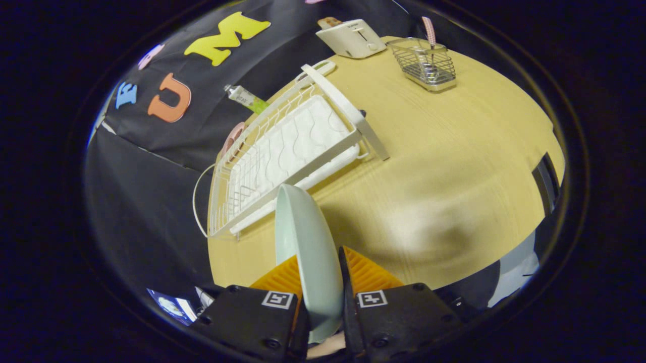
closest to lens, the spot at (x=370, y=95) or the wooden table at pixel (x=444, y=167):
The wooden table at pixel (x=444, y=167)
range to the spot at (x=342, y=104):
13.2 cm
the green-and-white tube at pixel (x=246, y=98) / the pale green plate at pixel (x=305, y=236) distance:
55.2 cm
the pale green plate at pixel (x=305, y=236) z distance from camera:
9.5 cm
the green-and-white tube at pixel (x=246, y=98) observed depth:
41.1 cm
the spot at (x=189, y=182) depth from viewpoint:
72.7 cm
